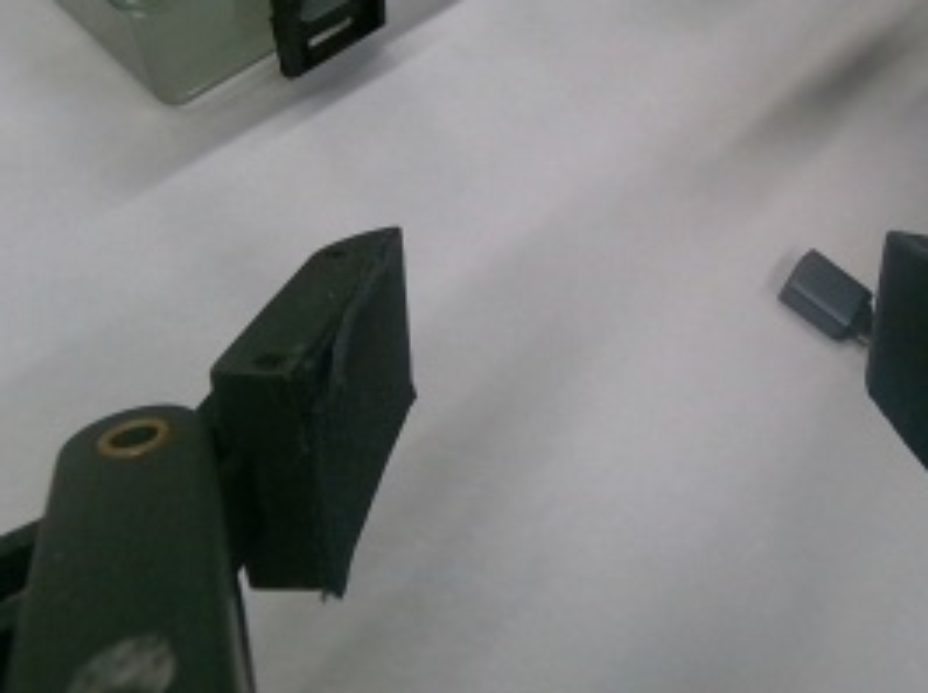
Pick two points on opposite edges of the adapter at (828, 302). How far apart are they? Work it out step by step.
Real size ≈ 1.4 cm
Edge pixels: (813, 323), (849, 275)
Size in pixels = √((849 − 813)² + (323 − 275)²) = 60 px
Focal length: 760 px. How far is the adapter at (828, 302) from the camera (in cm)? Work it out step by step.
Depth = focal length × real size / size in pixels = 760 × 1.4 / 60 = 17.7 cm
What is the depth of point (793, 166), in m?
0.20
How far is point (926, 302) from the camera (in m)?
0.08
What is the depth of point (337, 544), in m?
0.08
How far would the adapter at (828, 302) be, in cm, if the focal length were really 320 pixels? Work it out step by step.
Depth = focal length × real size / size in pixels = 320 × 1.4 / 60 = 7.5 cm
